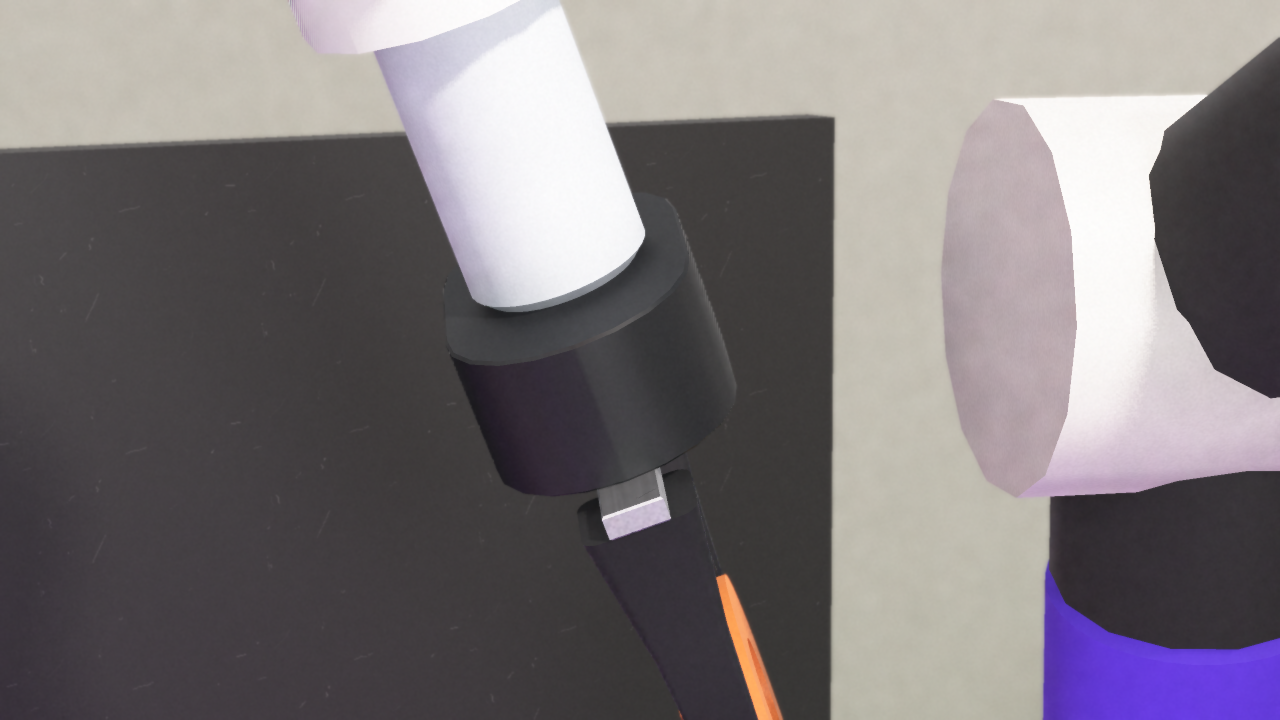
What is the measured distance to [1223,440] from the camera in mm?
609

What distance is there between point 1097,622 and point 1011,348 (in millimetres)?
70

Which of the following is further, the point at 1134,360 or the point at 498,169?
the point at 498,169

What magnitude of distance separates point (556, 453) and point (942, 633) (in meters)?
3.074

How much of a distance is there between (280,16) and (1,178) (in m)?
2.292

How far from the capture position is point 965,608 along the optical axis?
369.0 centimetres

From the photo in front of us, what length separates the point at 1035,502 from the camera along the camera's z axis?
3.704 meters

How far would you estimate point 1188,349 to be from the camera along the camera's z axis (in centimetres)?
59.5

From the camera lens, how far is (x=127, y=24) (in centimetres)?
322.8

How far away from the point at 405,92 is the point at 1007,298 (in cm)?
13.6

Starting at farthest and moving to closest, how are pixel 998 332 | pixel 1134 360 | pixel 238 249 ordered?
pixel 238 249 → pixel 998 332 → pixel 1134 360

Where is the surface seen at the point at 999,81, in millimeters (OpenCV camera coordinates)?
(430, -333, 3606)

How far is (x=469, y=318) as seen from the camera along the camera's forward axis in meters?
0.672

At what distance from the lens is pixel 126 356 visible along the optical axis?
1052 millimetres

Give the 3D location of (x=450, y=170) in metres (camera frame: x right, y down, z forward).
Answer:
(-0.041, -0.041, 0.650)

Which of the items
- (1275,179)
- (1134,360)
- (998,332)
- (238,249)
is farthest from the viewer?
(238,249)

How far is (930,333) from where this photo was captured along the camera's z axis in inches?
142.53

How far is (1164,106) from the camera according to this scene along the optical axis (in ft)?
2.025

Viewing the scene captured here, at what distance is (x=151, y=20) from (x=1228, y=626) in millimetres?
2709

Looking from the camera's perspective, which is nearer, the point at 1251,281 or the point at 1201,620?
the point at 1251,281

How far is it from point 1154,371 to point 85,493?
1.789 ft

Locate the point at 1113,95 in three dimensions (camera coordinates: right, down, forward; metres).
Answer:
(0.576, -0.322, 3.663)
